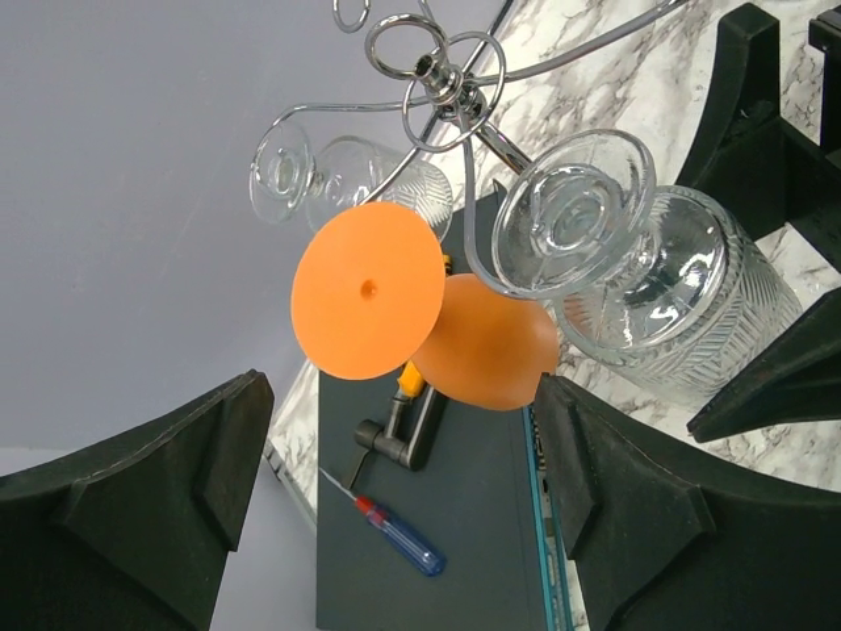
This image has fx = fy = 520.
**From the tips of the fingers, how far is it to the blue-handled screwdriver? Roughly is fine. Don't use digits.**
forty-one centimetres

